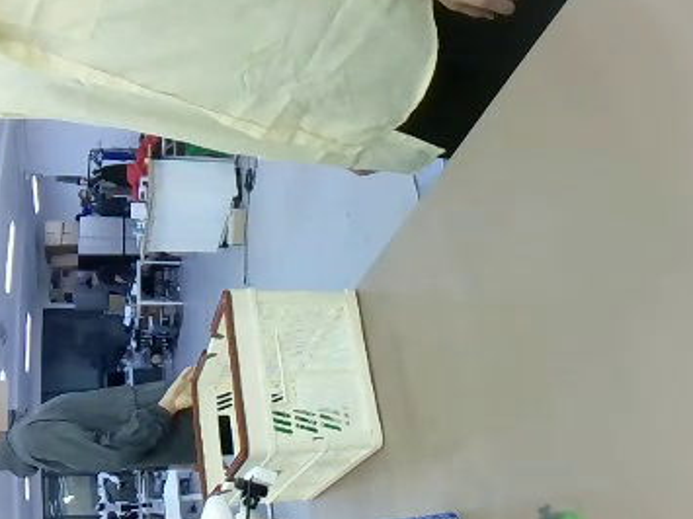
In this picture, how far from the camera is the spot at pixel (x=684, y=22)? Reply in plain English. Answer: The range from the camera to the spot at pixel (x=684, y=22) is 572 mm.
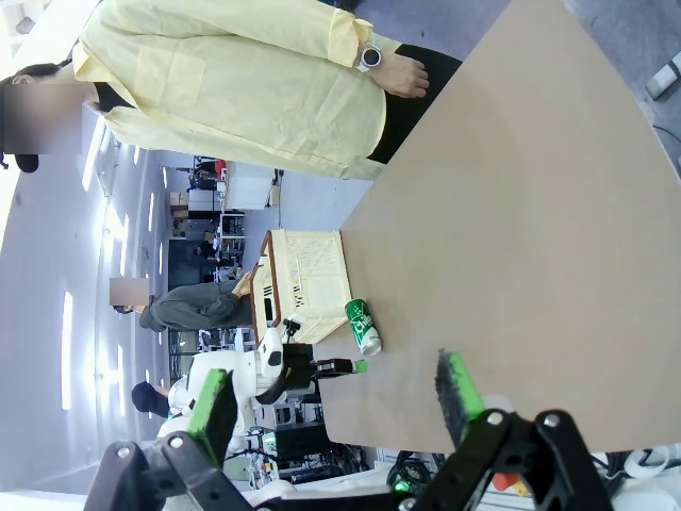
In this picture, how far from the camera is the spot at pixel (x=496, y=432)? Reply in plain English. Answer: The range from the camera to the spot at pixel (x=496, y=432) is 89 mm.
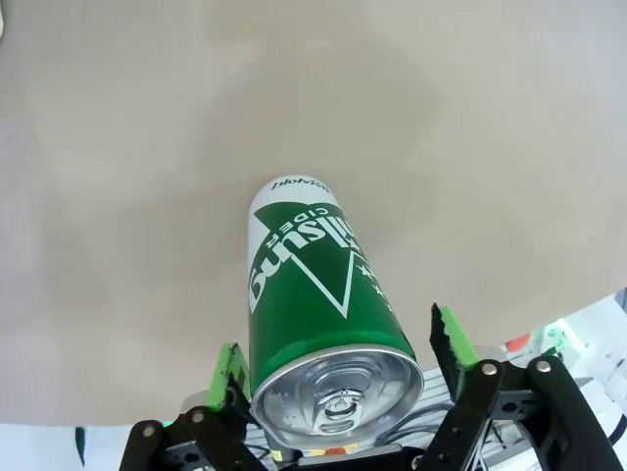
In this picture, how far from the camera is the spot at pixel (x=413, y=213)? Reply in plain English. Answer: The range from the camera to the spot at pixel (x=413, y=213) is 223 mm.
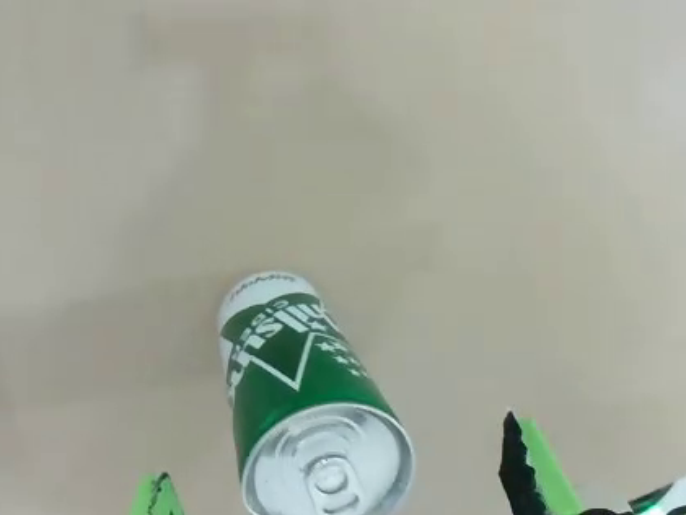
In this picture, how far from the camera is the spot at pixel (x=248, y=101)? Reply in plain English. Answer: The range from the camera to the spot at pixel (x=248, y=101) is 257 mm.
